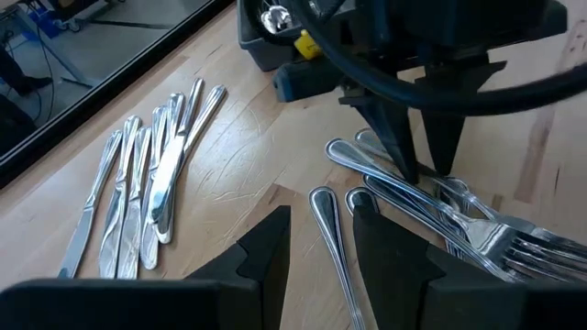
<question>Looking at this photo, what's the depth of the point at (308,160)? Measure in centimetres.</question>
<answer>25.6 cm.</answer>
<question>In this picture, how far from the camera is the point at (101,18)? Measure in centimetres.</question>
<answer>348.5 cm.</answer>
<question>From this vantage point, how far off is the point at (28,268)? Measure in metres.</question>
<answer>0.258 m.</answer>
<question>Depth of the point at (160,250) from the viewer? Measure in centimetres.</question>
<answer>23.6 cm.</answer>
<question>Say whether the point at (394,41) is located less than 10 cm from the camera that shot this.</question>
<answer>Nope.</answer>
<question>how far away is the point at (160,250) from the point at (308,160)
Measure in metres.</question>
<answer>0.141 m.</answer>
